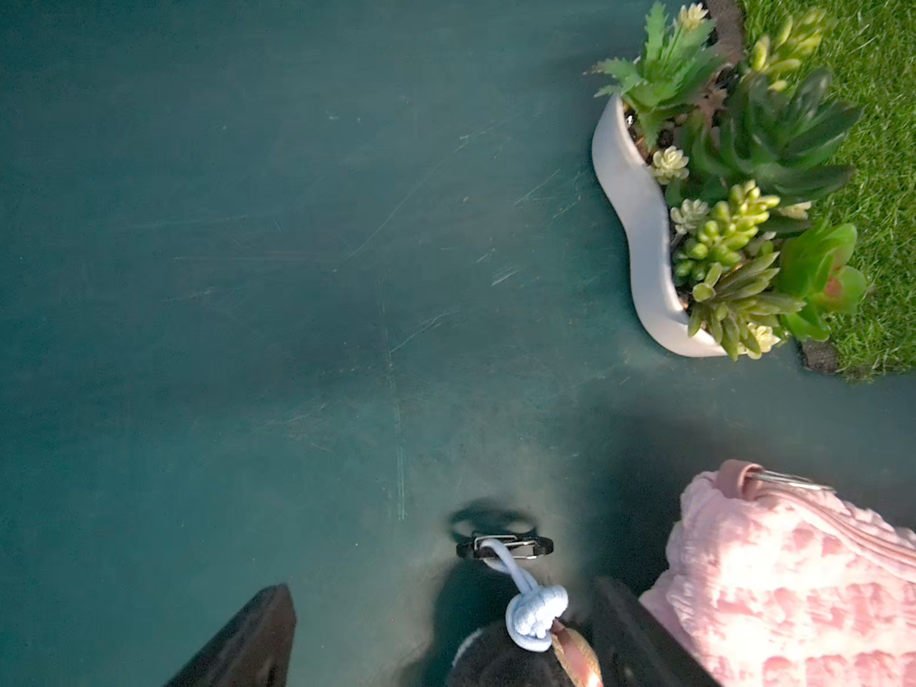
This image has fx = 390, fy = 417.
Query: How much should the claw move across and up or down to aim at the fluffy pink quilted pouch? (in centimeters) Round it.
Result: 14 centimeters right, 5 centimeters down
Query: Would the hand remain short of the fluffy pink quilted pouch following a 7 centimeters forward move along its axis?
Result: no
